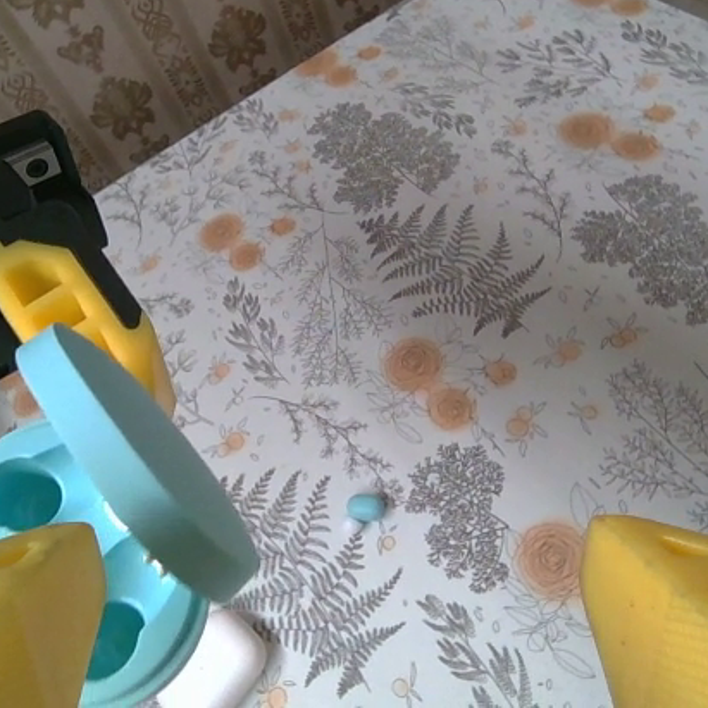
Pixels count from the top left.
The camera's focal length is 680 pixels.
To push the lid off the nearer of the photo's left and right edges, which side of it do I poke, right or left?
Right.
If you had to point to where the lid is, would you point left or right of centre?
Left.
